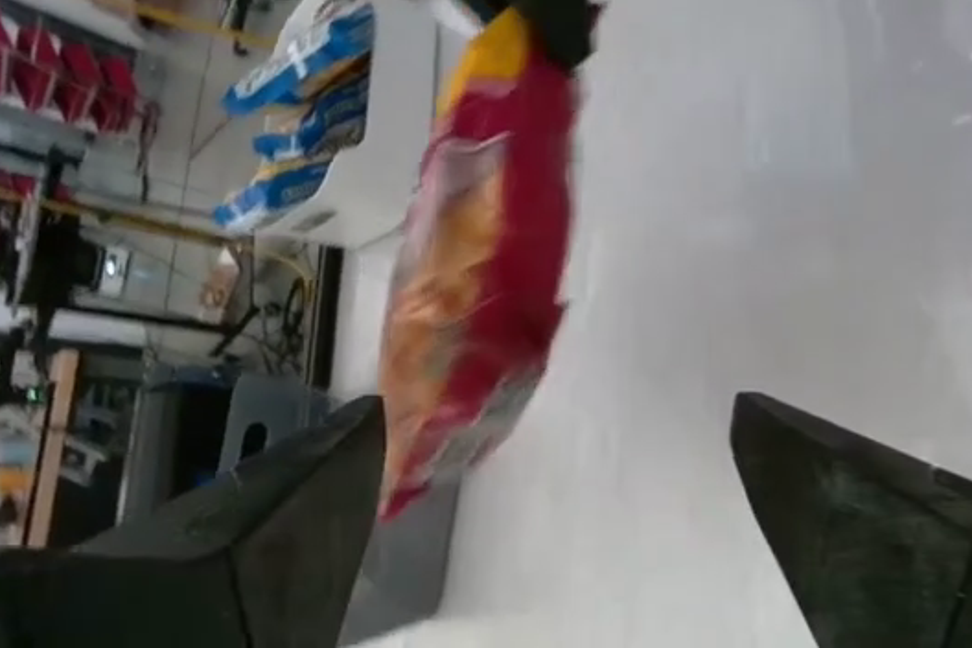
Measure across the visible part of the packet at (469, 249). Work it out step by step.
True span ≈ 3.7 cm
Edges: (404, 239), (565, 266)
Span in the image = √((565 − 404)² + (266 − 239)²) = 163 px
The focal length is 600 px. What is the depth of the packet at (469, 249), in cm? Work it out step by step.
Depth = focal length × true span ÷ span in the image = 600 × 3.7 ÷ 163 = 13.6 cm
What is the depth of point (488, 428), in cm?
14.1
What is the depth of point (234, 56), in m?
4.062
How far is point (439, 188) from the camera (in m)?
0.134
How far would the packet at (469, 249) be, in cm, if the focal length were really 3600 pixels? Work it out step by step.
Depth = focal length × true span ÷ span in the image = 3600 × 3.7 ÷ 163 = 81.7 cm
